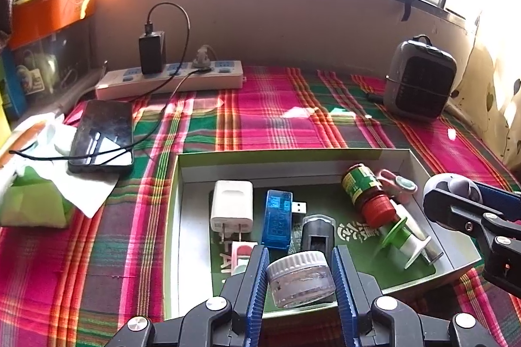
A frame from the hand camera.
1. Told to pick the object farther right in the photo, which should the robot choose: the white lid or the grey heater?
the grey heater
2. For someone standing behind the camera and facing the same way, is the green-and-white spool to their right or left of the phone?
right
3. If the power strip and the grey heater were packed into a tray keeping their left-to-right order from the photo, which end would the grey heater go in, left or right?
right
4. The arm nudges the white charger directly toward the red-capped bottle near (365, 194). In which image direction does the white charger move, right or left?
right
5. Placing cropped thumbnails of the power strip and the white lid side by side in their original left-to-right order, which would be at the right end, the white lid or the power strip?
the white lid
6. Packing a shelf left to right in the order shown in the photo, does the phone go in after or before the red-capped bottle near (365, 194)?
before
